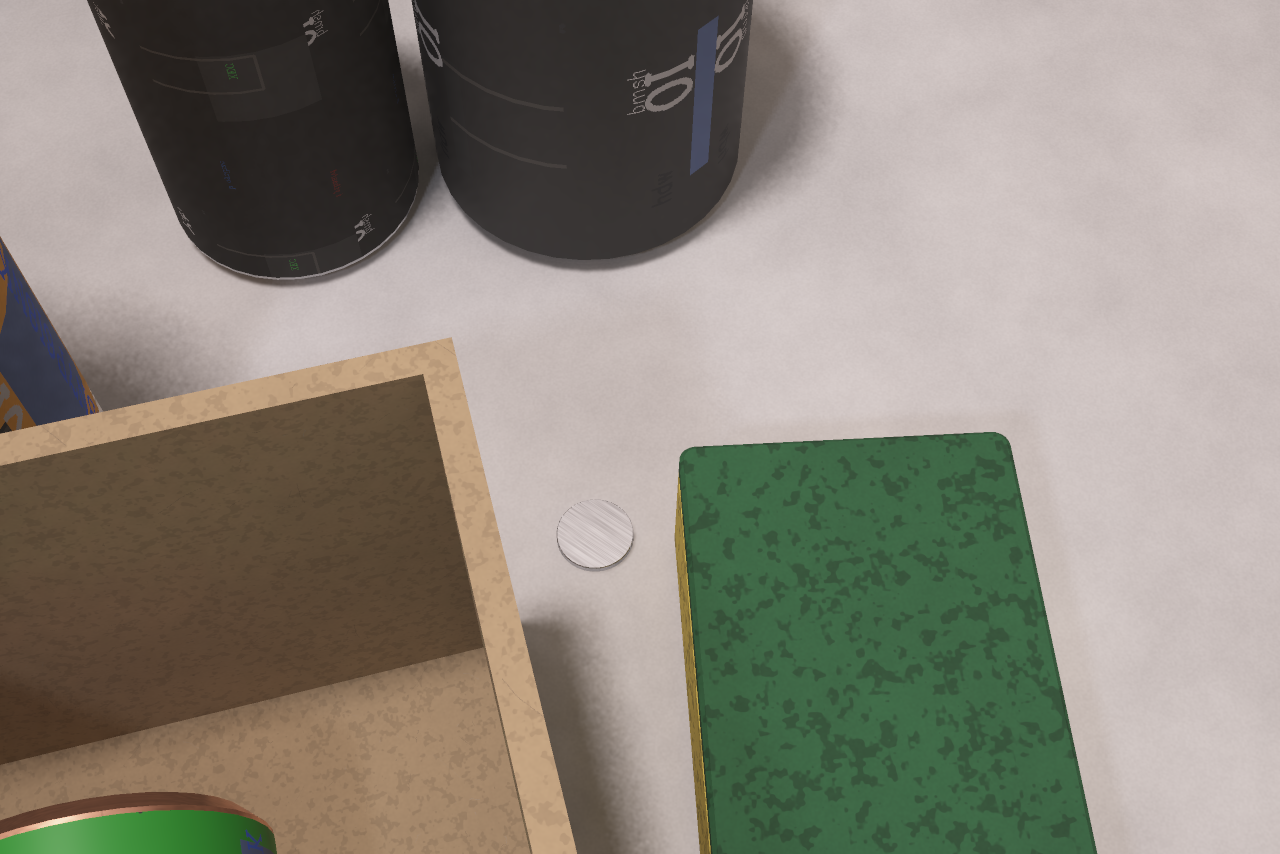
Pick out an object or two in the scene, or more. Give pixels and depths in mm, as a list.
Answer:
- coin (595, 535): 358 mm

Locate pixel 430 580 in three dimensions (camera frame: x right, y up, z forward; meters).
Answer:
(-0.043, -0.031, 0.306)

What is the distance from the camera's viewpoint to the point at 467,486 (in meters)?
0.231

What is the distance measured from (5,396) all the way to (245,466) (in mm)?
56

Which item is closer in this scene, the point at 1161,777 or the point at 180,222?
the point at 1161,777

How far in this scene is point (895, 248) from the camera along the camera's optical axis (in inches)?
15.88

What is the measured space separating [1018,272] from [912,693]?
5.75 inches

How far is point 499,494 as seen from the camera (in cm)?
36.5

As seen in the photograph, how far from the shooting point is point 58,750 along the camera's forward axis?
12.96 inches

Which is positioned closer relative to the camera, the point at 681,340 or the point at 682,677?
the point at 682,677

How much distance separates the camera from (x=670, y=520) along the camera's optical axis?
1.188 feet

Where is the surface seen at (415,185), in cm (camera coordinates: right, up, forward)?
(-6.0, 6.5, 40.4)

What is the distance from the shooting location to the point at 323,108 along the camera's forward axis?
13.58 inches

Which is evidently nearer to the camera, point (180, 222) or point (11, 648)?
point (11, 648)

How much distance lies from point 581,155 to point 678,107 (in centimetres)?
2.6

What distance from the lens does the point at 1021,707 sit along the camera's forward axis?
0.973 feet

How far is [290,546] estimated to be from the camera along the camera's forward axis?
278 millimetres

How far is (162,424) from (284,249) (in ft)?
0.499
